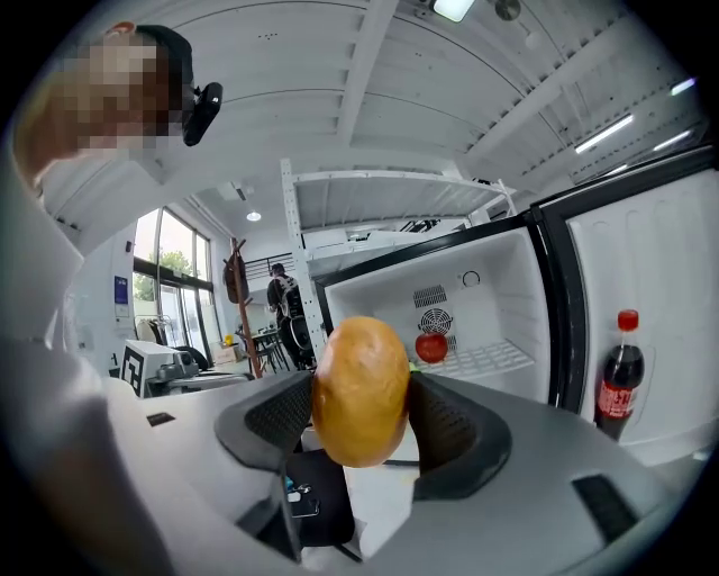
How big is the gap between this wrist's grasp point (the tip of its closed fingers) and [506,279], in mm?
378

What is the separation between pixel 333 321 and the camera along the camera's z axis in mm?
332

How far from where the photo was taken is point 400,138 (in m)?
1.594

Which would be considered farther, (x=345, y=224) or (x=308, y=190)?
(x=345, y=224)

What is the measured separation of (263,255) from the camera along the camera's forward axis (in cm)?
577.6

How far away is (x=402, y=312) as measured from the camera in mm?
482

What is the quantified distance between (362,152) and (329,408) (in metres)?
2.007

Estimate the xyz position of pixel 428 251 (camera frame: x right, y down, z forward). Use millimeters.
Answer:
(111, -59, 260)

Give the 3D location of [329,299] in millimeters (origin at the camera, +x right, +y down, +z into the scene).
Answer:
(-61, 23, 336)

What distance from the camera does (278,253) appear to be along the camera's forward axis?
5.934m

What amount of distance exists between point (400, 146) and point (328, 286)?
210.0 cm

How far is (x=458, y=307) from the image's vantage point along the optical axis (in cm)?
42.0

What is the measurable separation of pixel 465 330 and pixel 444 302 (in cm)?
9.8

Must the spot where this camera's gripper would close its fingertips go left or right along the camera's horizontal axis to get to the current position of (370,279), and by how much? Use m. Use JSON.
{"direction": "right", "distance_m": 0.026}

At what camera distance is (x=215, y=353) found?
12.744 feet

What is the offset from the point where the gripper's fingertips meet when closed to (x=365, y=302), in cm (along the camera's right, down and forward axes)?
(2.3, -1.4, 37.4)

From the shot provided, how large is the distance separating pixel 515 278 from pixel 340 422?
36.7 centimetres

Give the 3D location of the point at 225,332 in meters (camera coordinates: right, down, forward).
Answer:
(-4.355, 1.428, 4.561)

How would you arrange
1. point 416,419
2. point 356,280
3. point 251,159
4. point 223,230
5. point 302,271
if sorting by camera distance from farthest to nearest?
point 223,230, point 251,159, point 302,271, point 356,280, point 416,419

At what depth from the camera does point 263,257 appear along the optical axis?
5778 mm

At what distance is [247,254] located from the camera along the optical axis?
5.606m

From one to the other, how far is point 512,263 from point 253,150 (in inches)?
78.86

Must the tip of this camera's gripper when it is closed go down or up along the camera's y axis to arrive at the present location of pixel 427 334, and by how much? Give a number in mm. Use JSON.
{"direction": "down", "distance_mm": 61}

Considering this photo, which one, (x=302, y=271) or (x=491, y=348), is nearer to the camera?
(x=491, y=348)

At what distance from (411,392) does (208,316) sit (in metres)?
6.178

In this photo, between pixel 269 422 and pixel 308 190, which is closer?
pixel 269 422

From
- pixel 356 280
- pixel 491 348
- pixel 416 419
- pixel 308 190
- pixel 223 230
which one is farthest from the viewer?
pixel 223 230
